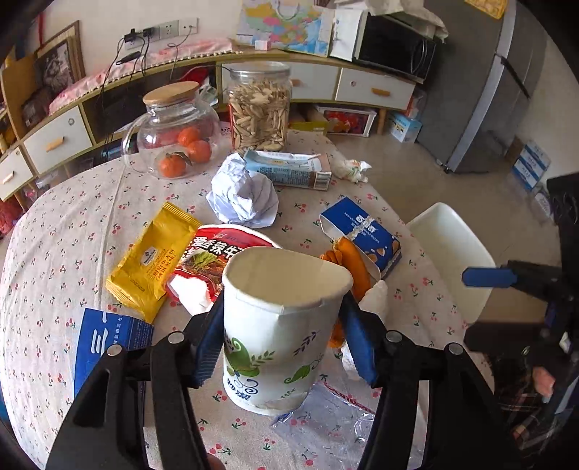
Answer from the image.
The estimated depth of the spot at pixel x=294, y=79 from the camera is 0.713 m.
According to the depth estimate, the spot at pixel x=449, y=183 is 0.957 m from the camera.
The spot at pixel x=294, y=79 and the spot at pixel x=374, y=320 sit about 0.912 m from each other.
